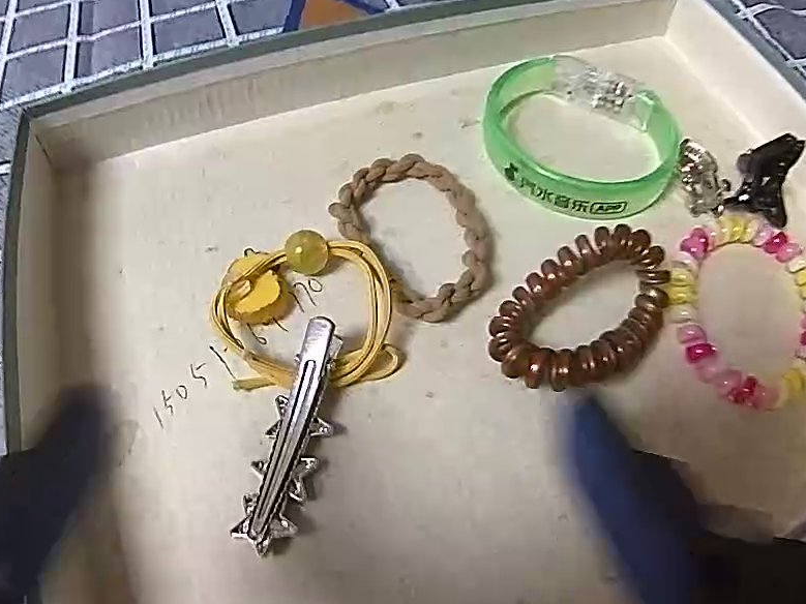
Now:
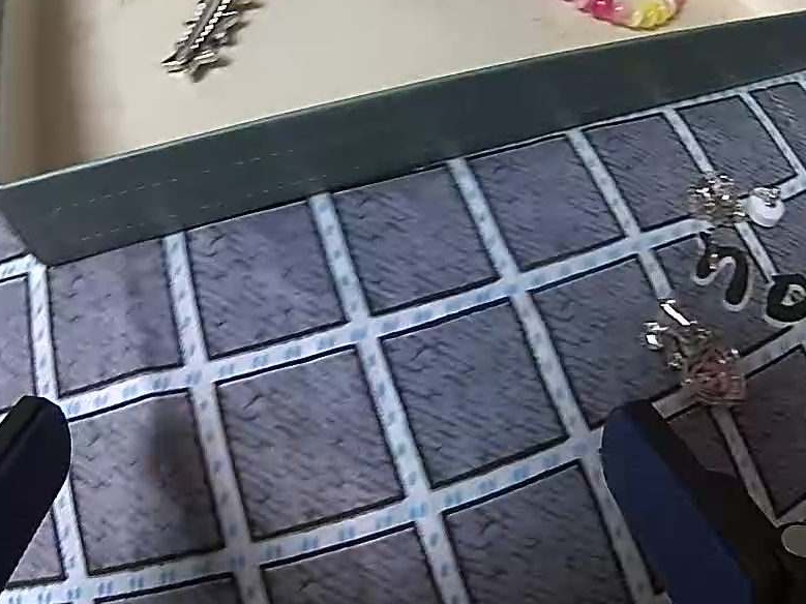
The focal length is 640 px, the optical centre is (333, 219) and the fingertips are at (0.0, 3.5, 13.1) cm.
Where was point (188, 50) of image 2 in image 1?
[264, 517]
